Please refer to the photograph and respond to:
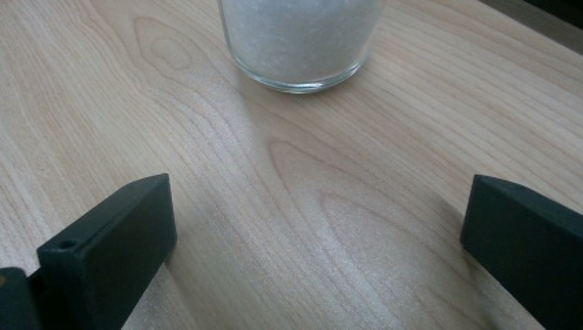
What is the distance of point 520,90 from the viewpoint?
0.112 metres

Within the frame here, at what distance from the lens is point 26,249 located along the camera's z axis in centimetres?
8.7

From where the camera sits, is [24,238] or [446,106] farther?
[446,106]

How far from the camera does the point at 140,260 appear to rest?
6.7cm

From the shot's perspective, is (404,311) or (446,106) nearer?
(404,311)

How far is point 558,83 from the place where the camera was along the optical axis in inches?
4.48

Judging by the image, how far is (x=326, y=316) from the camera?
0.078 metres

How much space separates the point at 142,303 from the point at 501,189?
96 millimetres

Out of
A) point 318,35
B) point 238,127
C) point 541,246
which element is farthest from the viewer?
point 238,127

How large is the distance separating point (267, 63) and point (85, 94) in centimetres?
7.3

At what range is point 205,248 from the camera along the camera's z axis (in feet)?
0.284

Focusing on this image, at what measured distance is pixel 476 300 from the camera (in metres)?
0.080

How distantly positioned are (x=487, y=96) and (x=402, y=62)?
3.4cm

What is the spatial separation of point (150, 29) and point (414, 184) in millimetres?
124

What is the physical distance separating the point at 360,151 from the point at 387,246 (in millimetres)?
32

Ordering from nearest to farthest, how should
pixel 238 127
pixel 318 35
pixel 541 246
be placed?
pixel 541 246 → pixel 318 35 → pixel 238 127

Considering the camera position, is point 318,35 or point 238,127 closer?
point 318,35

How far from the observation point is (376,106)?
0.109 metres

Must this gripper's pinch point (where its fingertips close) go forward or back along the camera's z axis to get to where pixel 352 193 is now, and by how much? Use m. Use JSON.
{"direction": "back", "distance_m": 0.018}

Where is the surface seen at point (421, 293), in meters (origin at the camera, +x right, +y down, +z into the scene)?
(0.036, 0.035, 0.081)

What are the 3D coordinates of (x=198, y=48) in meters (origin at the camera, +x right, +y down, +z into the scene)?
(-0.038, -0.048, 0.123)

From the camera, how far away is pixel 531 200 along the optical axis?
6.6 centimetres

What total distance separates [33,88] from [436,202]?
0.151 m

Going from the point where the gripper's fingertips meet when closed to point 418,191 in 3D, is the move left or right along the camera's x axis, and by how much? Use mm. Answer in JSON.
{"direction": "right", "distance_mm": 32}

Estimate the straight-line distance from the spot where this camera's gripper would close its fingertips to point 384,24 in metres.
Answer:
0.079

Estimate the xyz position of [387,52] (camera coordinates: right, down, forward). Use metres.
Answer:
(0.039, -0.046, 0.121)

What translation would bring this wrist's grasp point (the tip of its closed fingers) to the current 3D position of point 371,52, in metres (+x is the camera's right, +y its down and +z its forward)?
(0.024, -0.054, 0.009)
